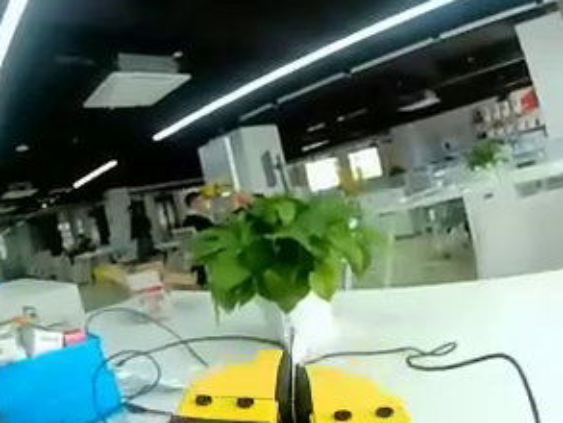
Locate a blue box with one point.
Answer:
[48,385]

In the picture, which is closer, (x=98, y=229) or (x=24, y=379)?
(x=24, y=379)

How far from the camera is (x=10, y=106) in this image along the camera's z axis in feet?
12.166

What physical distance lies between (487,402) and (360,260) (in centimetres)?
37.8

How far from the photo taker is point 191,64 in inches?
156.66

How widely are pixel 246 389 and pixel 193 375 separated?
0.740 m

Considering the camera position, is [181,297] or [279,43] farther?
[279,43]

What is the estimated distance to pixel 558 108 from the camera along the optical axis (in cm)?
405.8

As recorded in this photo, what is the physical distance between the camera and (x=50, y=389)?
519mm

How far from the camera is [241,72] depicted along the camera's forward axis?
438.3 cm

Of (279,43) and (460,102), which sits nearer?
(279,43)

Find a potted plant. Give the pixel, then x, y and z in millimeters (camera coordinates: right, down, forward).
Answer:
(285,247), at (7, 63, 722)

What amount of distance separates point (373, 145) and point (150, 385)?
15.356ft

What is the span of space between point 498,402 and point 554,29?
5323 mm

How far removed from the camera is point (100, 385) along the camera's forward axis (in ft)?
1.932

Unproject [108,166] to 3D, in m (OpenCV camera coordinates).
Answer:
(-2.465, -0.584, 5.405)

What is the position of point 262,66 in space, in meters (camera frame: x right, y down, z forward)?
(-0.228, -1.605, 4.333)

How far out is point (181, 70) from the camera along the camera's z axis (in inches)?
152.99

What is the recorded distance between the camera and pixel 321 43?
3997mm
